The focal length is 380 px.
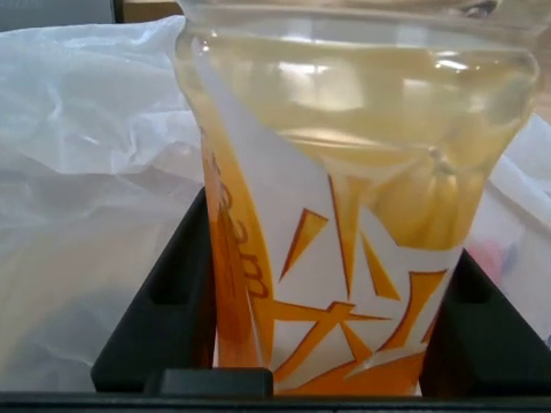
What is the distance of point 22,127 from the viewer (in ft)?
0.339

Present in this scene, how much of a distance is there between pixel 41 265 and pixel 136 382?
0.356ft

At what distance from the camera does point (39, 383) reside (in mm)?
151

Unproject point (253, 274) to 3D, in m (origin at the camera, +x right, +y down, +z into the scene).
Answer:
(-0.004, 0.014, 0.075)

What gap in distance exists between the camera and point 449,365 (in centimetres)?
7.4

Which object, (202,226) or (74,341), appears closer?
(202,226)

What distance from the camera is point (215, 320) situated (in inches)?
3.56

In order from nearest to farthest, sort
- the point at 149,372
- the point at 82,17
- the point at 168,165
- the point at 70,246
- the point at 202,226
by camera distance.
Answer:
1. the point at 149,372
2. the point at 202,226
3. the point at 168,165
4. the point at 70,246
5. the point at 82,17

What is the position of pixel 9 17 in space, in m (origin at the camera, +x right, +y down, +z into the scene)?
(-0.183, -0.130, 0.260)

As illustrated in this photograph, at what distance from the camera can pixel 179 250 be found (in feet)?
0.305

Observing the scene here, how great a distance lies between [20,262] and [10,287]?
0.012 meters

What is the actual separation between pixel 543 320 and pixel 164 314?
159mm

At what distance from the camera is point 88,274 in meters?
0.166

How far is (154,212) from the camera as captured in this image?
0.524 feet

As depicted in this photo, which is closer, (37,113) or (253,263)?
(253,263)

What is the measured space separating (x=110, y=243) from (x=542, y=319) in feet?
0.613

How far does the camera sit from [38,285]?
0.151m

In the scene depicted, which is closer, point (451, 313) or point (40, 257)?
point (451, 313)

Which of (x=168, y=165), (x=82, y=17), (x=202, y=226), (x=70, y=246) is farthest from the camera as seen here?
(x=82, y=17)

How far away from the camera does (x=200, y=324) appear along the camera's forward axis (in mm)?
78

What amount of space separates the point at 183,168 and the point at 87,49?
0.152 ft

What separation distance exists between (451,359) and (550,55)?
32.0 centimetres

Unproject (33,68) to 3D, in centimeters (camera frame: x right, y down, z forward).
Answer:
(-6.6, -3.8, 10.3)
